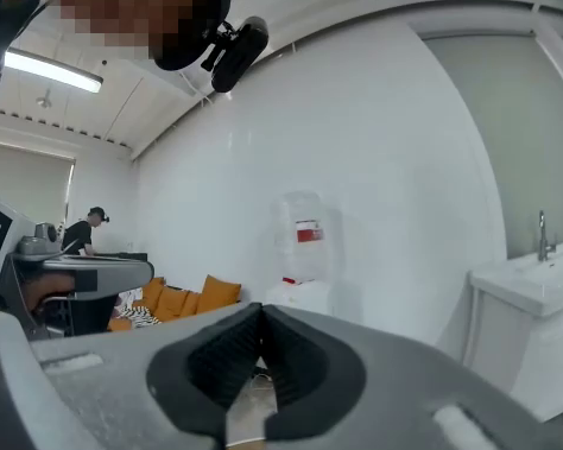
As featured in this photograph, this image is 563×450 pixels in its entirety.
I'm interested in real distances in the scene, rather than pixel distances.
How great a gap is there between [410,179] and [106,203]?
3742 mm

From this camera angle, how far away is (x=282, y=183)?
1.264 meters

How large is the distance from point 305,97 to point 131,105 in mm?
2269

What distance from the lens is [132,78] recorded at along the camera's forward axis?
1231 mm

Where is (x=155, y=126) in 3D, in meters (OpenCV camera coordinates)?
(-1.902, -1.510, 2.104)

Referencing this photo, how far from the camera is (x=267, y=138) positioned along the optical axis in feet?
4.419

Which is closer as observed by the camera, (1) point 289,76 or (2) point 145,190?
(1) point 289,76

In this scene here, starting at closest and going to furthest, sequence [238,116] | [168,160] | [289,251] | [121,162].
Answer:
[289,251] < [238,116] < [168,160] < [121,162]

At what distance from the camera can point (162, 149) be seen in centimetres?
218.9

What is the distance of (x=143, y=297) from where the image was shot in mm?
1629

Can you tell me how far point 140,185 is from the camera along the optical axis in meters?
2.461

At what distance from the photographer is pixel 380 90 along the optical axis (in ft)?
3.180

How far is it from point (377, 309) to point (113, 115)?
11.881ft

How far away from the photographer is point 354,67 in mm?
1040

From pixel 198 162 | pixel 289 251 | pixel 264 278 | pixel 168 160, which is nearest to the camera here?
pixel 289 251

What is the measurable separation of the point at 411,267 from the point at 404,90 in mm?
1099

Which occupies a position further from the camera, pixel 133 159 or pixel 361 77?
pixel 133 159

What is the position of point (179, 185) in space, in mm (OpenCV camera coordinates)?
(-1180, -456, 1858)

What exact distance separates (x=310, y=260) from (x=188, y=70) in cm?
224.4

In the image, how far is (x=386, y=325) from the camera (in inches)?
35.73

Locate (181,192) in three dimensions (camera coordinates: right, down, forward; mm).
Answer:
(-1143, -364, 1834)

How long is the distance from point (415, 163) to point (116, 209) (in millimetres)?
3731

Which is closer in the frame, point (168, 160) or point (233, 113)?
point (233, 113)
